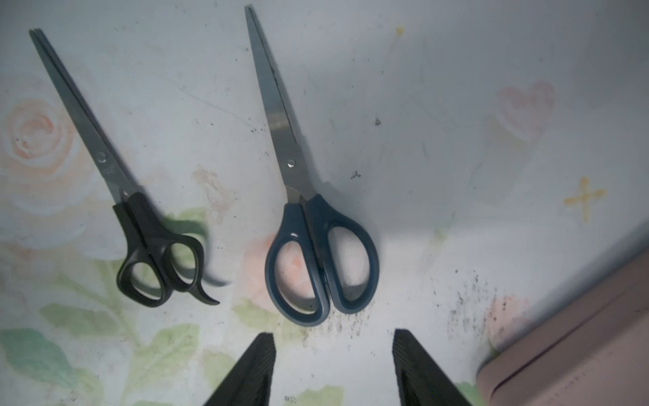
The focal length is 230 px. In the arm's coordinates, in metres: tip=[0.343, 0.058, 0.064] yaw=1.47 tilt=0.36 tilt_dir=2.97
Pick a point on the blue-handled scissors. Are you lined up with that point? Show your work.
Blue-handled scissors: pixel (309, 246)
Spot straight below the gripper: (325, 289)
Offset right in the image ≈ -0.010 m
Offset up in the image ≈ 0.025 m
Image right, in the arm's axes = (cos(yaw), sin(yaw)) = (cos(1.47), sin(1.47)) = (0.101, 0.995)
Image up, in the arm's axes = (-sin(yaw), cos(yaw)) = (-0.995, 0.101)
Move = offset right * image right + offset up * image up = -0.010 * (0.101, 0.995) + 0.025 * (-0.995, 0.101) = (-0.026, -0.007) m
New position = tip + move = (0.343, 0.058) + (-0.026, -0.007) = (0.317, 0.051) m
Distance to move = sqrt((-0.026)^2 + (-0.007)^2) = 0.027 m
Lined up (within 0.02 m)? 0.027 >= 0.02, so no
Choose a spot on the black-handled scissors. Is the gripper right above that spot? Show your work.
Black-handled scissors: pixel (140, 224)
Spot straight below the gripper: (325, 289)
Offset right in the image ≈ -0.108 m
Offset up in the image ≈ 0.037 m
Image right, in the arm's axes = (cos(yaw), sin(yaw)) = (cos(1.47), sin(1.47)) = (0.101, 0.995)
Image up, in the arm's axes = (-sin(yaw), cos(yaw)) = (-0.995, 0.101)
Move = offset right * image right + offset up * image up = -0.108 * (0.101, 0.995) + 0.037 * (-0.995, 0.101) = (-0.048, -0.104) m
New position = tip + move = (0.343, 0.058) + (-0.048, -0.104) = (0.295, -0.046) m
Distance to move = sqrt((-0.048)^2 + (-0.104)^2) = 0.115 m
Lined up (within 0.02 m)? 0.115 >= 0.02, so no
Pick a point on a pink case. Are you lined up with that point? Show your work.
Pink case: pixel (579, 334)
Spot straight below the gripper: (325, 289)
Offset right in the image ≈ 0.160 m
Offset up in the image ≈ -0.027 m
Image right, in the arm's axes = (cos(yaw), sin(yaw)) = (cos(1.47), sin(1.47)) = (0.101, 0.995)
Image up, in the arm's axes = (-sin(yaw), cos(yaw)) = (-0.995, 0.101)
Move = offset right * image right + offset up * image up = 0.160 * (0.101, 0.995) + (-0.027) * (-0.995, 0.101) = (0.043, 0.156) m
New position = tip + move = (0.343, 0.058) + (0.043, 0.156) = (0.386, 0.214) m
Distance to move = sqrt(0.043^2 + 0.156^2) = 0.162 m
Lined up (within 0.02 m)? 0.162 >= 0.02, so no
